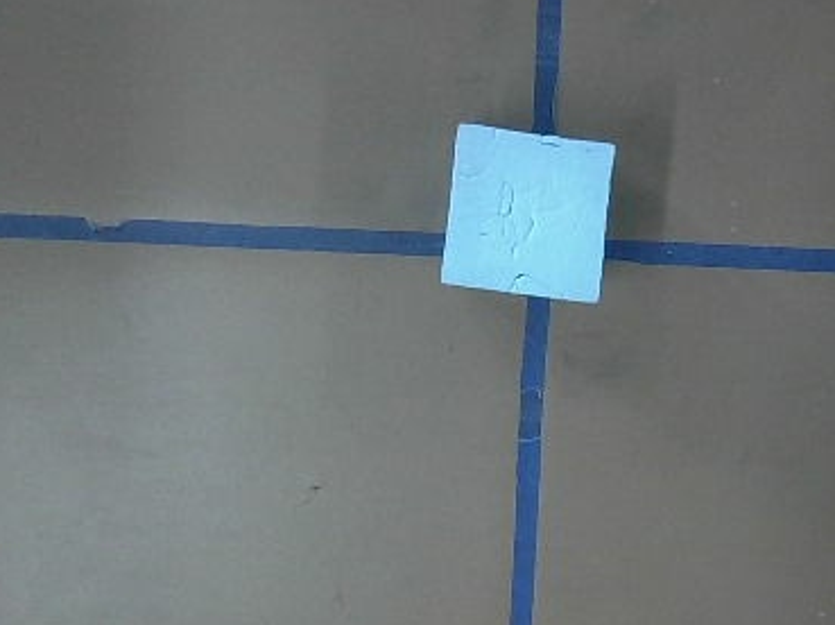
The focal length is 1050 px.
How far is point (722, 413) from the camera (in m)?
0.465
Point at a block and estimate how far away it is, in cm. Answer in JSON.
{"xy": [528, 193], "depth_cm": 39.0}
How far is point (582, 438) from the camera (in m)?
0.465
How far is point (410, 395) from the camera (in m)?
0.458
